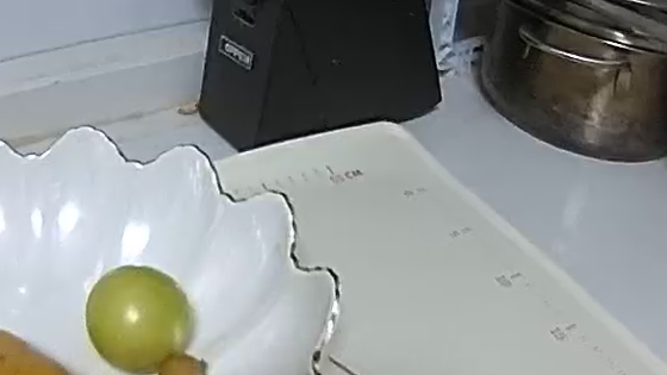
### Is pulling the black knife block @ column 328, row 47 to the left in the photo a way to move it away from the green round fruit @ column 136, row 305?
No

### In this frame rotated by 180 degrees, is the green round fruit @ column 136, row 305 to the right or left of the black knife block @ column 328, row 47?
Right

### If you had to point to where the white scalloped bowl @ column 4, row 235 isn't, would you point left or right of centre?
Right

